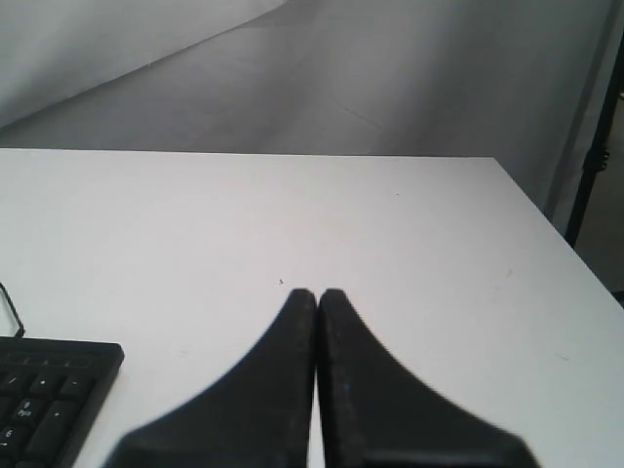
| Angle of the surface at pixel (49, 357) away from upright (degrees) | 86° |
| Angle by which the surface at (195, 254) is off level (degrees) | 0° |
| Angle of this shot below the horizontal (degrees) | 32° |
